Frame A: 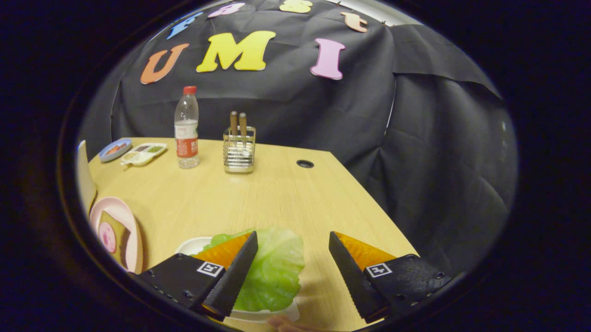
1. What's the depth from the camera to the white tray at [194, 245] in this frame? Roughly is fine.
0.14 meters
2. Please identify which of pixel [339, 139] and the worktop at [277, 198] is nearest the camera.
the worktop at [277, 198]
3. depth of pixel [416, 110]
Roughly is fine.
0.50 meters
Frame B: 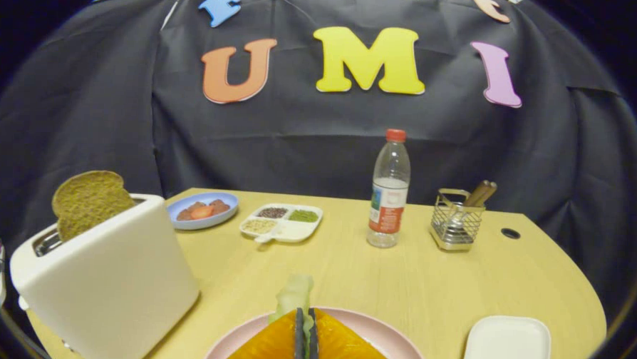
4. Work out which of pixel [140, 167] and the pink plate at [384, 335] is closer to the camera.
the pink plate at [384, 335]
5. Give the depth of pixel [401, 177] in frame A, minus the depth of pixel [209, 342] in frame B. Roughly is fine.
0.45 meters
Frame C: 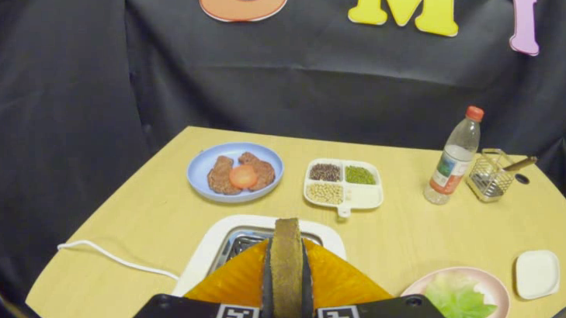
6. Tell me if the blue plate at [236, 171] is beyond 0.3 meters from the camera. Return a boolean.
true
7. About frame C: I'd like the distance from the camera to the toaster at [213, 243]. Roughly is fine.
0.19 meters
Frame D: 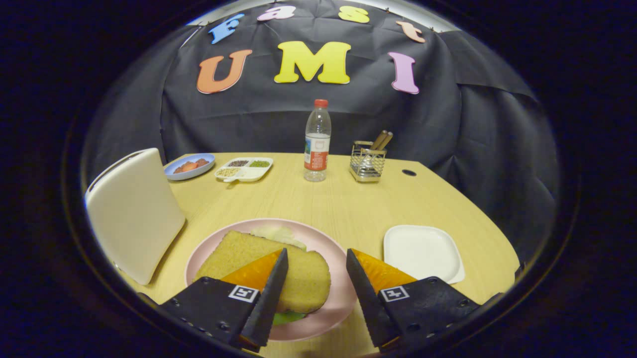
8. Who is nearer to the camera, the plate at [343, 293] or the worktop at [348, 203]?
the plate
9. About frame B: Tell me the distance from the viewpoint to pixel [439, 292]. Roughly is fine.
0.26 meters
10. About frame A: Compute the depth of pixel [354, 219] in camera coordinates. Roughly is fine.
0.29 meters
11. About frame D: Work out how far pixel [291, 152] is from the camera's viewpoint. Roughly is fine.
0.74 meters
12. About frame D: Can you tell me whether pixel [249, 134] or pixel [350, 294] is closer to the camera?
pixel [350, 294]
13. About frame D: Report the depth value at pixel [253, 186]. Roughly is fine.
0.37 meters
